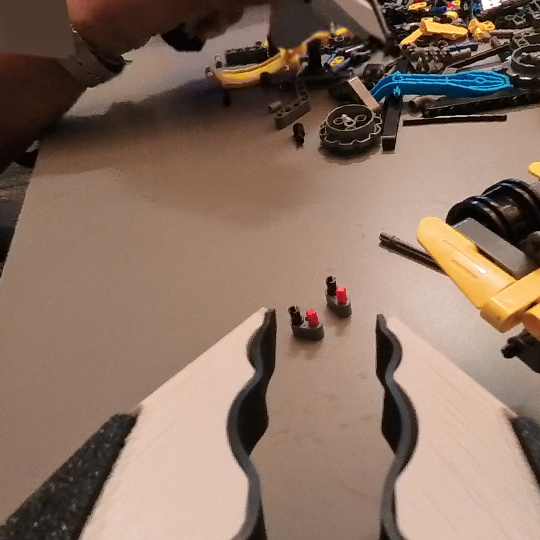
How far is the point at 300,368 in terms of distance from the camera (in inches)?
8.50

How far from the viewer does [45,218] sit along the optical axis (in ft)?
1.142

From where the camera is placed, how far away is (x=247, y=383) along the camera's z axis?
0.331ft

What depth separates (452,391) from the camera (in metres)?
0.094

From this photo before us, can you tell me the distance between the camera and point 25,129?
42.3 centimetres

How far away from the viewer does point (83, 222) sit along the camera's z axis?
336 millimetres

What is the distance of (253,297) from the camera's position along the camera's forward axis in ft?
0.837

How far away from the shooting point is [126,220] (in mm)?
328
